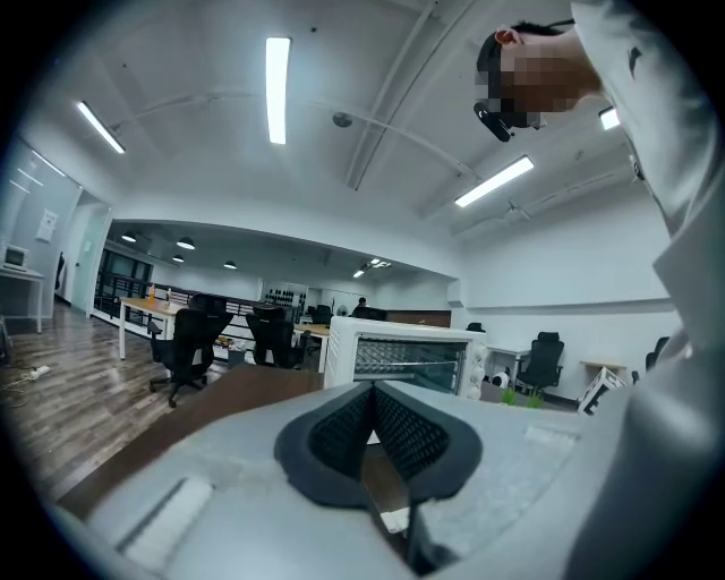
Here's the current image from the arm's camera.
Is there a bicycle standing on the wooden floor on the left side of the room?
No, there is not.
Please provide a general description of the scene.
The photo is a wide, fisheye view of a white-walled office with a high ceiling, bright linear lights and a wood-look floor. A gripper with dark, textured fingers is in the foreground, with a white oven-like appliance just beyond it, while desks and black office chairs stand further back. A person wearing a head-mounted device leans in at the upper right, with the face pixelated.
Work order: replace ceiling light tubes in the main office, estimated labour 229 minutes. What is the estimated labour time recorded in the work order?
The estimated labour time is 229 minutes.
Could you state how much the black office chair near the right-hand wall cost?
The price of that chair cannot be determined from the photo.
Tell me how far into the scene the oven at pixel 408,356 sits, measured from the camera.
About 0.59 metres.
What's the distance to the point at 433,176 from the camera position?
About 2.26 metres.
